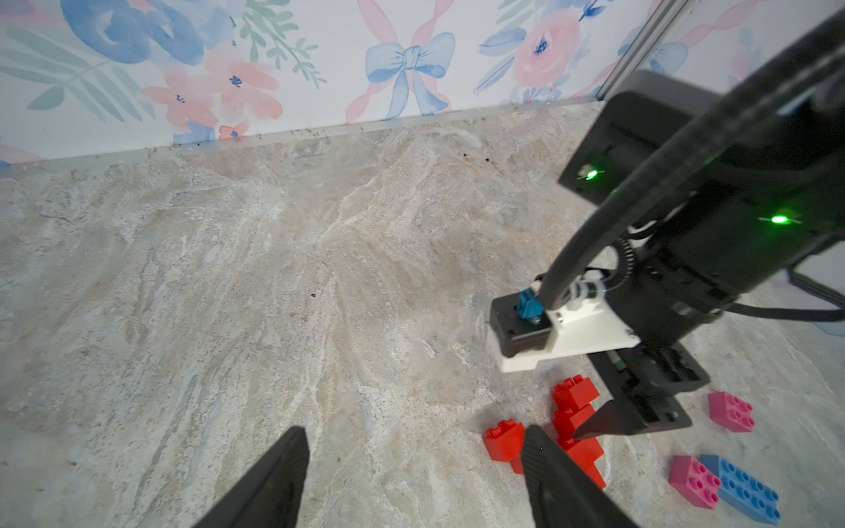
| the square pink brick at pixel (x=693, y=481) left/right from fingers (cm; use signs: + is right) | 28.3 |
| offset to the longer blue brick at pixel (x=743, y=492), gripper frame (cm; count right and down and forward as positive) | (34.3, 24.5, 11.4) |
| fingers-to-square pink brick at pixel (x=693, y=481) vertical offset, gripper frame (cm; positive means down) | 22.8 |
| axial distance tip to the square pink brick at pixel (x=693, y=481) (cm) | 11.4 |
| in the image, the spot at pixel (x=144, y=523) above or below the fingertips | below |
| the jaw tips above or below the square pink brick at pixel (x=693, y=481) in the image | above |
